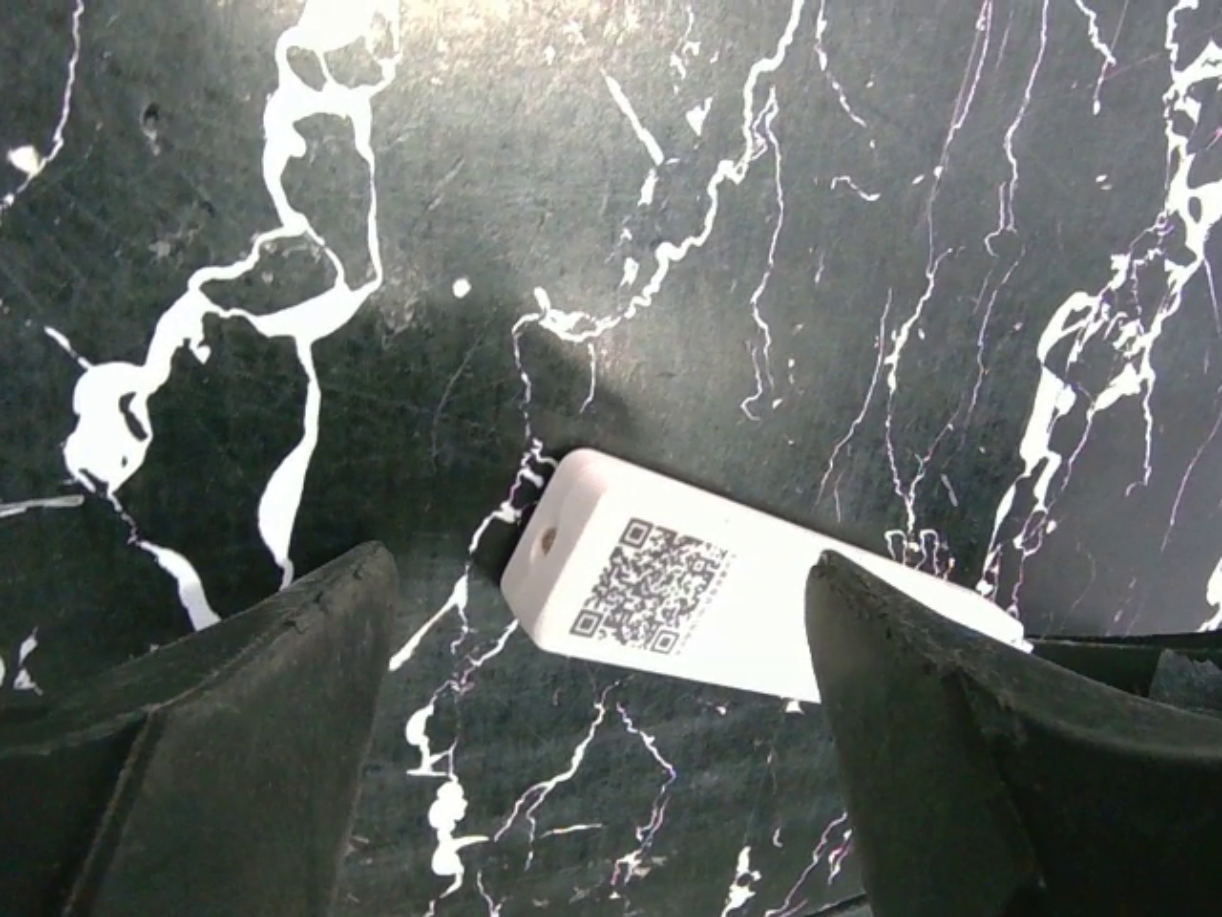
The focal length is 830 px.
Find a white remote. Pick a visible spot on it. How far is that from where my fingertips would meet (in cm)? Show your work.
Where the fingertips would meet: pixel (598, 565), depth ≈ 14.9 cm
White remote: pixel (657, 574), depth ≈ 15.6 cm
Forward = object depth - fingertip depth = 15.6 - 14.9 = 0.7 cm
Right of the fingertips ≈ 1.1 cm
Down from the fingertips ≈ 0.3 cm
Straight-line distance = √(forward² + right² + down²) = √(0.7² + 1.1² + 0.3²) = 1.3 cm
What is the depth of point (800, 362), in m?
0.179
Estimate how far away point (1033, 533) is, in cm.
24.7
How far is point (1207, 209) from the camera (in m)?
0.220
